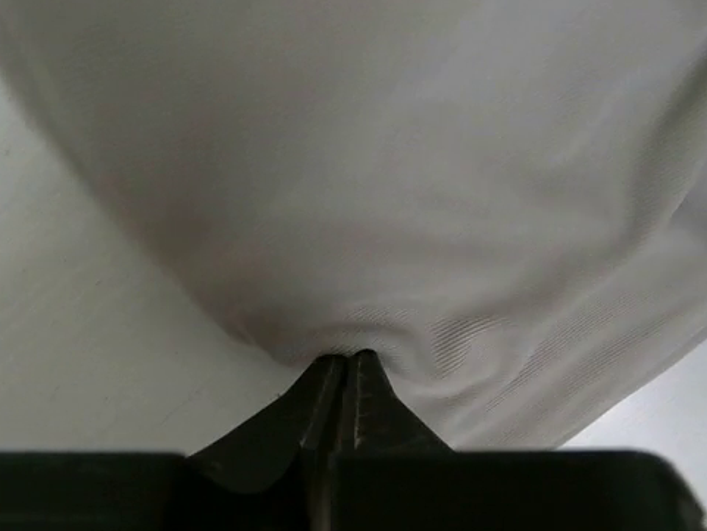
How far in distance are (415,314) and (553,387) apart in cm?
7.1

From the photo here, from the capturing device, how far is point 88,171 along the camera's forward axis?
102mm

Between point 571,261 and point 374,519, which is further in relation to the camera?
point 571,261

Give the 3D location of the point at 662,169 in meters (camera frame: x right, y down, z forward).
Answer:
(0.083, -0.026, 0.154)

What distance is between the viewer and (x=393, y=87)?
4.65 inches

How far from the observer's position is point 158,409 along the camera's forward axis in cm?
13.2

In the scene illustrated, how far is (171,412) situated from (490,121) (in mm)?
100

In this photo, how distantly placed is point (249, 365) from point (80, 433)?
4.0cm

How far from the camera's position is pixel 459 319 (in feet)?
0.50

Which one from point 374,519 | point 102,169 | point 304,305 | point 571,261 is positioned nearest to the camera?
point 374,519

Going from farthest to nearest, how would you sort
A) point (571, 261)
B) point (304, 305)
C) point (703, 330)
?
point (703, 330) → point (571, 261) → point (304, 305)

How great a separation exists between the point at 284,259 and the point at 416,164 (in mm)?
36

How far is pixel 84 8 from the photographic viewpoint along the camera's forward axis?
92 mm

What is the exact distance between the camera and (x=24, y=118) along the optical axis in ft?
0.31

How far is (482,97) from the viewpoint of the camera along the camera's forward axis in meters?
0.13

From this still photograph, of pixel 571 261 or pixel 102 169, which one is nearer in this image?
pixel 102 169

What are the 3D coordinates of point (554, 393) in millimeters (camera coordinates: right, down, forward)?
(67, 42, 187)

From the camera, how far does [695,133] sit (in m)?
0.15

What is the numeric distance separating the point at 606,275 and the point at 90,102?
140 mm

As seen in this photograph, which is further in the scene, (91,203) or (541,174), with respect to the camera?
(541,174)

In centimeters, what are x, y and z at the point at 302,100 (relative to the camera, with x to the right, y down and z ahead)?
(-1.0, -3.1, 11.2)

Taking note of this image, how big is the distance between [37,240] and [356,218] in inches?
2.45

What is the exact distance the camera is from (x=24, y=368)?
4.53 inches
